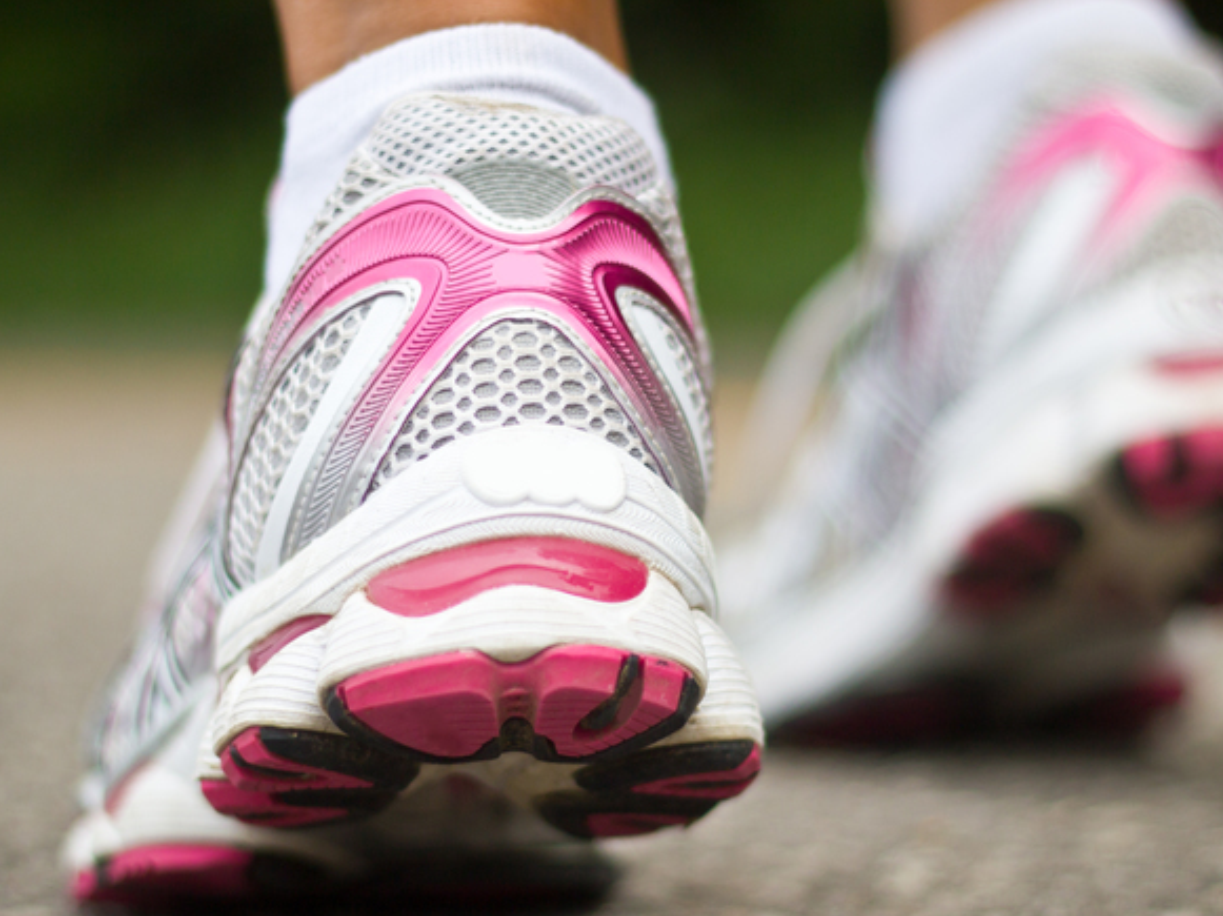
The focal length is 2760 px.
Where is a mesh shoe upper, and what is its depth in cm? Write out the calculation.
Location: (436, 354)
Edge pixels: (95, 727), (651, 158)
Apparent size = √((651 - 95)² + (727 - 158)²) = 796 px
Physical size ≈ 11.9 cm
Distance = focal length × physical size / apparent size = 2760 × 11.9 / 796 = 41.3 cm
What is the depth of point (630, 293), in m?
0.419
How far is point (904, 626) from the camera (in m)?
0.559
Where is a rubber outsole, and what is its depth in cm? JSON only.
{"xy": [1043, 552], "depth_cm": 53.0}
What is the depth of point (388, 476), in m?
0.400
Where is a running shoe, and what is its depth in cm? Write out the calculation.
Location: (438, 544)
Edge pixels: (306, 885), (603, 121)
Apparent size = √((603 - 306)² + (885 - 121)²) = 820 px
Physical size ≈ 12.0 cm
Distance = focal length × physical size / apparent size = 2760 × 12.0 / 820 = 40.4 cm
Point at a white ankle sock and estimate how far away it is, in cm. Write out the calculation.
Location: (436, 70)
Edge pixels: (281, 163), (600, 57)
Apparent size = √((600 - 281)² + (163 - 57)²) = 336 px
Physical size ≈ 5.3 cm
Distance = focal length × physical size / apparent size = 2760 × 5.3 / 336 = 43.5 cm
